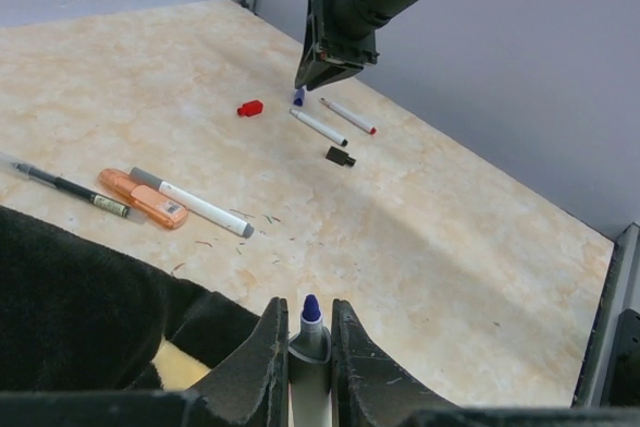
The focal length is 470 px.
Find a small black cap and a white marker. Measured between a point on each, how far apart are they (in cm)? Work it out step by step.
Small black cap: at (337, 156), depth ≈ 54.4 cm
White marker: at (184, 197), depth ≈ 41.6 cm
Difference in the image plane ≈ 15.6 cm
Depth difference = 54.4 - 41.6 = 12.8 cm
Straight-line distance = sqrt(difference in the image plane^2 + depth difference^2) = sqrt(15.6^2 + 12.8^2) = 20.2 cm
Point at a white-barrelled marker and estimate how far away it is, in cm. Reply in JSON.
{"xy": [332, 105], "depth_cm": 62.9}
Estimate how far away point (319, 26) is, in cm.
51.2
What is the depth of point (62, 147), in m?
0.427
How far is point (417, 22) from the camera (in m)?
0.707
